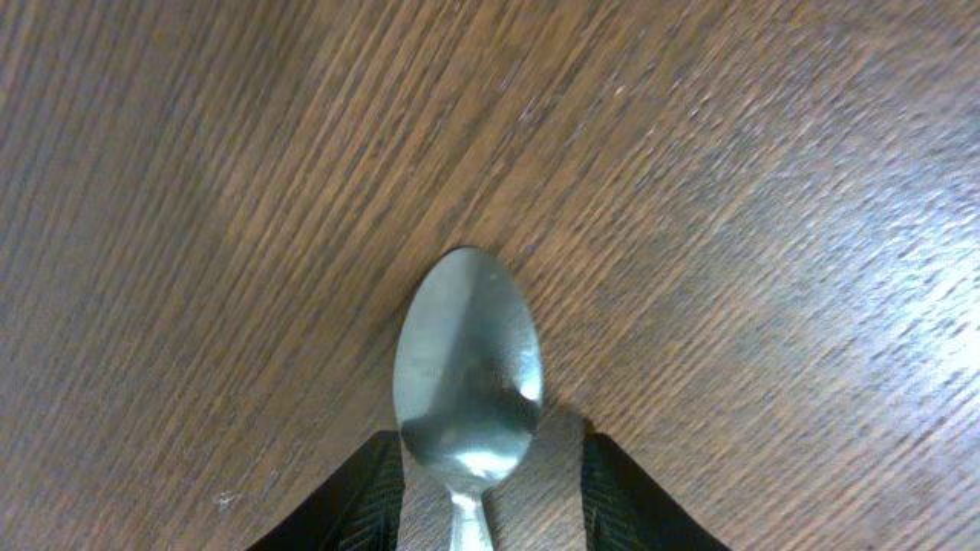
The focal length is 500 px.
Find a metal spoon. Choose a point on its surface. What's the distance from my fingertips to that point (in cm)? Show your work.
Where the fingertips would meet: at (484, 456), depth ≈ 9.5 cm
Metal spoon: at (467, 357), depth ≈ 9.3 cm
Ahead = object depth − fingertip depth = 9.3 − 9.5 = -0.2 cm
Right of the fingertips ≈ -0.3 cm
Down from the fingertips ≈ -1.9 cm
Total distance = √(ahead² + right² + down²) = √((-0.2)² + (-0.3)² + (-1.9)²) = 1.9 cm
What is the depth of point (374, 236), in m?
0.095
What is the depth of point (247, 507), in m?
0.114
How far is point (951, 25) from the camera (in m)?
0.073
